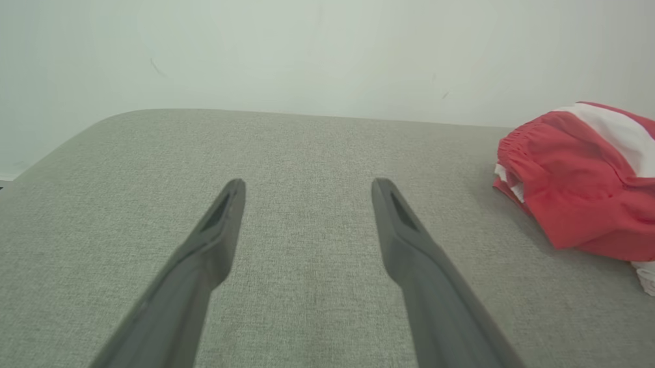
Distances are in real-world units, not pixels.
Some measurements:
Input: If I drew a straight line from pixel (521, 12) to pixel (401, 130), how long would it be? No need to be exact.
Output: 37 centimeters
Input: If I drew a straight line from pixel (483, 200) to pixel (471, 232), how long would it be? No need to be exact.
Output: 5 centimeters
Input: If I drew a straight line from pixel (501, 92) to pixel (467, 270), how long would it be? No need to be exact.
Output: 54 centimeters
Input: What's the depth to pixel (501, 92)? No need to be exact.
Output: 65 centimeters
